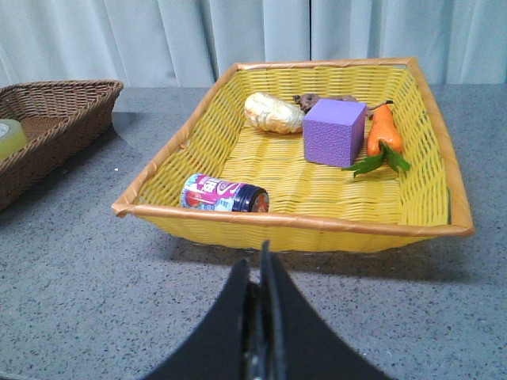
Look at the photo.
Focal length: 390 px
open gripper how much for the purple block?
Roughly 7.8 centimeters.
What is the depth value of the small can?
Estimated at 37.3 centimeters.
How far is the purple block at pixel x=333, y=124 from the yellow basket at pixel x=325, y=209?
Just about 10.2 centimeters.
